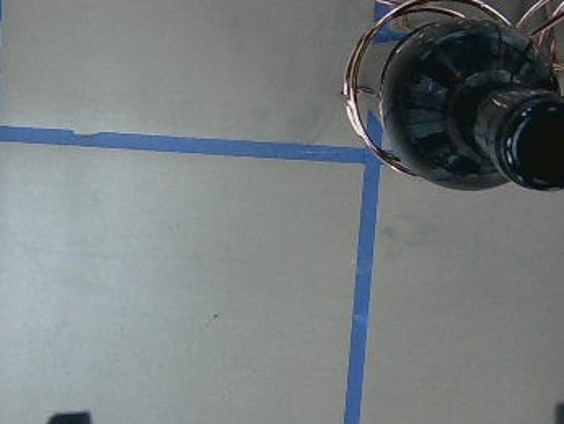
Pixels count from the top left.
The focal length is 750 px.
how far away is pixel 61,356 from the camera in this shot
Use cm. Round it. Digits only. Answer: 50
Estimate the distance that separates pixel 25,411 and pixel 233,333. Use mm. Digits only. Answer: 150
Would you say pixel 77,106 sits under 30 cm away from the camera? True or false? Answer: false
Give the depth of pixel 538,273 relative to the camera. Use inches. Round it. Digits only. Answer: 19
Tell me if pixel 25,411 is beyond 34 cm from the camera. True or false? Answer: true
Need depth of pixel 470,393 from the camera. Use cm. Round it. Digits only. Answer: 50
